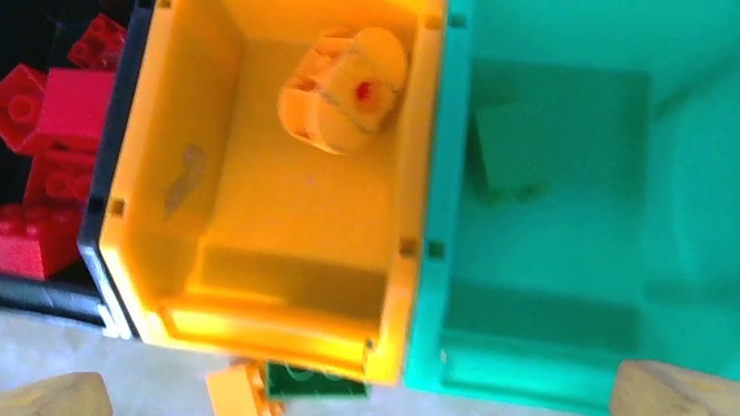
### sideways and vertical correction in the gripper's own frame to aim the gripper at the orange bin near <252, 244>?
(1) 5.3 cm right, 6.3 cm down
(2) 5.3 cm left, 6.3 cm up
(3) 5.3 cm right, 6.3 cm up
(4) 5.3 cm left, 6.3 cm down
4

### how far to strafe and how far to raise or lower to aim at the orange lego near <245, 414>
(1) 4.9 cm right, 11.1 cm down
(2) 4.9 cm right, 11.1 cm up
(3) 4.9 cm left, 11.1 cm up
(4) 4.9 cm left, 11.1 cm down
4

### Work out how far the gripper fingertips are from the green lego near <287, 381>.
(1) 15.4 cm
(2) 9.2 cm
1

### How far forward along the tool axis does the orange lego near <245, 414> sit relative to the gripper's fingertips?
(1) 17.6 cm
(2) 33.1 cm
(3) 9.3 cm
3

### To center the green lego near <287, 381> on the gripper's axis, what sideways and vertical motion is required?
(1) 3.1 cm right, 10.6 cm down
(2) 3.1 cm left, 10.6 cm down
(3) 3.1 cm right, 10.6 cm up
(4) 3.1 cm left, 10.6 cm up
2

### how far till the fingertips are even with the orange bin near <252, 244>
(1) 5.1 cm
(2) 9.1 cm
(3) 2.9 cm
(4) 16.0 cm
4

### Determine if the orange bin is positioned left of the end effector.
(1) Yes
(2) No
1

